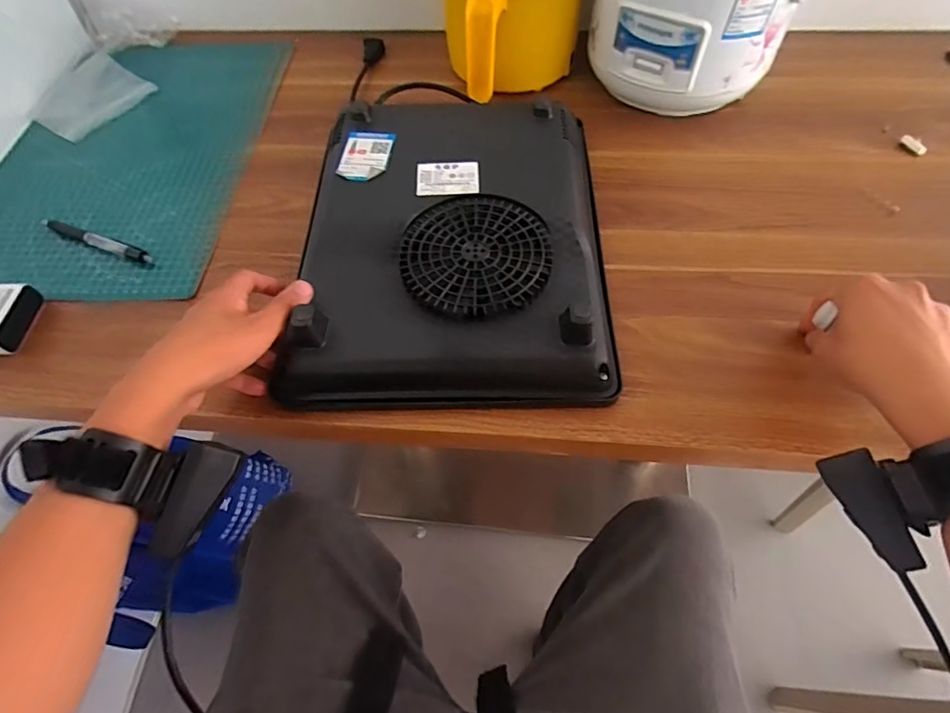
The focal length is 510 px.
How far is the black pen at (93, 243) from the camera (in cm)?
50.9
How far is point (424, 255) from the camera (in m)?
0.43
